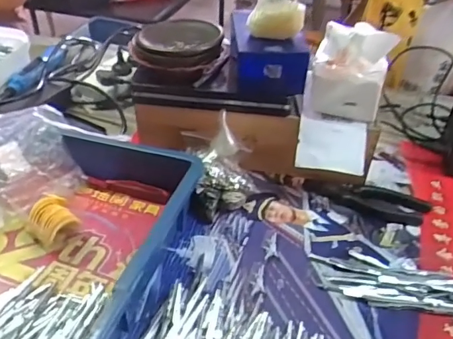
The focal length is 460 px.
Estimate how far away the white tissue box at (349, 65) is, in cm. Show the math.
Endpoints: (365, 22), (335, 116)
True span ≈ 13.3 cm
Span in pixels = √((365 − 335)² + (116 − 22)²) = 99 px
Distance = focal length × true span / span in pixels = 460 × 13.3 / 99 = 61.8 cm
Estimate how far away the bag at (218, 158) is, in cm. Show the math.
Endpoints: (222, 109), (242, 207)
True span ≈ 13.2 cm
Span in pixels = √((242 − 222)² + (207 − 109)²) = 100 px
Distance = focal length × true span / span in pixels = 460 × 13.2 / 100 = 60.7 cm
